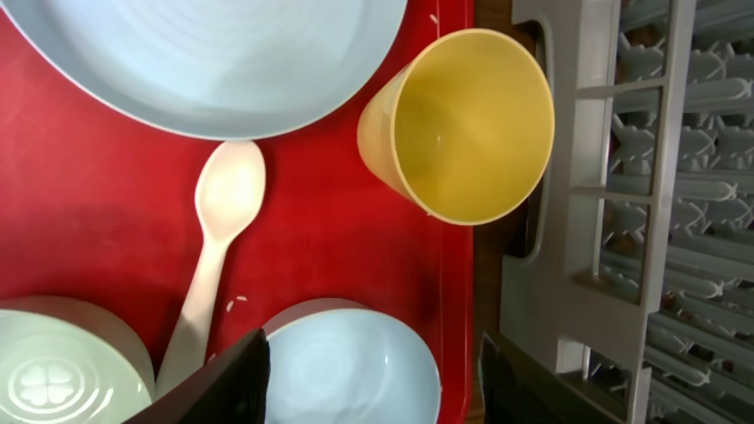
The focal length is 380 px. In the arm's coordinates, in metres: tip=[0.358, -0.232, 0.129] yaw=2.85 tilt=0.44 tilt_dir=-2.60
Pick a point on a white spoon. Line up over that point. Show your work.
White spoon: at (231, 178)
Going straight down, the gripper lands at: (305, 241)
Gap right in the picture: about -0.038 m
Gap up in the picture: about 0.038 m
Picture right, in the arm's axes = (cos(yaw), sin(yaw)) = (cos(2.85), sin(2.85)) = (-0.958, 0.287)
Picture up, in the arm's axes = (-sin(yaw), cos(yaw)) = (-0.287, -0.958)
Move = gap right * picture right + gap up * picture up = -0.038 * (-0.958, 0.287) + 0.038 * (-0.287, -0.958) = (0.025, -0.047) m
New position = tip + move = (0.358, -0.232) + (0.025, -0.047) = (0.383, -0.279) m
Length of the move = sqrt(0.025^2 + (-0.047)^2) = 0.053 m
Lined up to begin with (within 0.02 m)? 0.053 >= 0.02, so no
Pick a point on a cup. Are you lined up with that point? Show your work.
Cup: at (456, 123)
Going straight down, the gripper lands at: (305, 241)
Gap right in the picture: about 0.082 m
Gap up in the picture: about 0.068 m
Picture right, in the arm's axes = (cos(yaw), sin(yaw)) = (cos(2.85), sin(2.85)) = (-0.958, 0.287)
Picture up, in the arm's axes = (-sin(yaw), cos(yaw)) = (-0.287, -0.958)
Move = gap right * picture right + gap up * picture up = 0.082 * (-0.958, 0.287) + 0.068 * (-0.287, -0.958) = (-0.098, -0.042) m
New position = tip + move = (0.358, -0.232) + (-0.098, -0.042) = (0.260, -0.274) m
Length of the move = sqrt((-0.098)^2 + (-0.042)^2) = 0.107 m
Lined up (within 0.02 m)? 0.107 >= 0.02, so no
